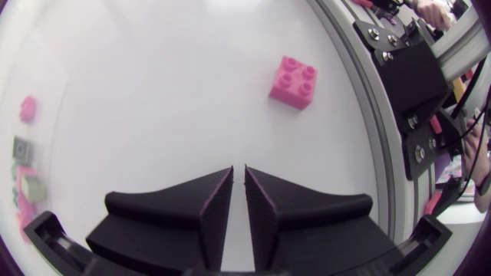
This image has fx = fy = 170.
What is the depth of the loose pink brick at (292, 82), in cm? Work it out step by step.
Actual size ≈ 3.0 cm
Edge pixels: (275, 75), (313, 91)
Apparent size = √((313 − 275)² + (91 − 75)²) = 41 px
Distance = focal length × actual size ÷ apparent size = 170 × 3.0 ÷ 41 = 12.4 cm
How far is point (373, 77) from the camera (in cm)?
11.7
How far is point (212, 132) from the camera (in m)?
0.13
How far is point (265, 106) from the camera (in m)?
0.14
